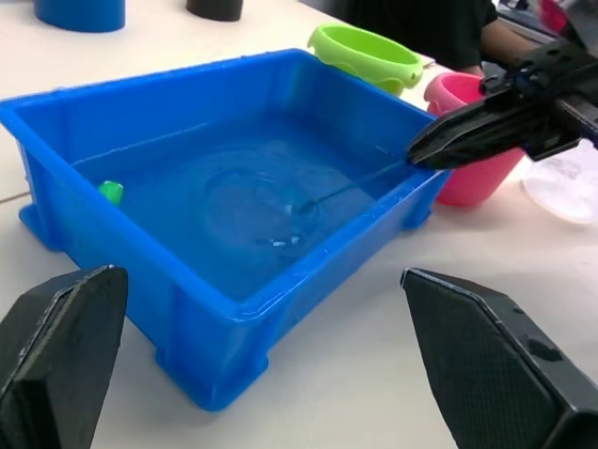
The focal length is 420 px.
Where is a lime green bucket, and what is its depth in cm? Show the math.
Pixel: (368, 63)
Opposite edges: (314, 31), (419, 79)
Size in pixels = sqrt((419 - 314)^2 + (79 - 31)^2) = 115 px
Physical size ≈ 10.6 cm
Distance = focal length * physical size / size in pixels = 420 * 10.6 / 115 = 38.7 cm
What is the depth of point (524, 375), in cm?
6.0
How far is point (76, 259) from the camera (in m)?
0.24
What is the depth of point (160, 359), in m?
0.21
